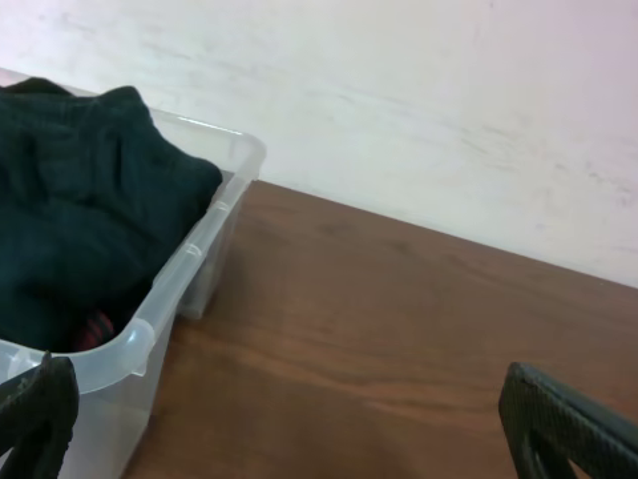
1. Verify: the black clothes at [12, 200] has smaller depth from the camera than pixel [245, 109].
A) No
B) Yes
B
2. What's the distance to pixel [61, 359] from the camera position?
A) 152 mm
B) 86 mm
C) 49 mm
B
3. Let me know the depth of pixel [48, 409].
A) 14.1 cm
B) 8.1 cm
B
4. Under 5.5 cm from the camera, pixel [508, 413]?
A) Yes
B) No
B
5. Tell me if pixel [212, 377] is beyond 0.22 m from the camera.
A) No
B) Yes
B
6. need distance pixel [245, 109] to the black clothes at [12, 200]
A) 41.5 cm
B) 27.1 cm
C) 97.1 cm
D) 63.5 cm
A
